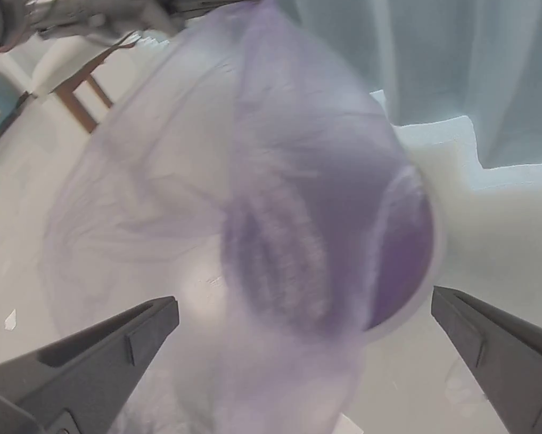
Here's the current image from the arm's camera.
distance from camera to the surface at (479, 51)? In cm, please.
33.3 cm
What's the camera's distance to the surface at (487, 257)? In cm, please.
42.8 cm
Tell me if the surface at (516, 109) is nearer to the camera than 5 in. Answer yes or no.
No
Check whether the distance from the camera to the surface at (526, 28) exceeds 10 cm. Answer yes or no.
Yes
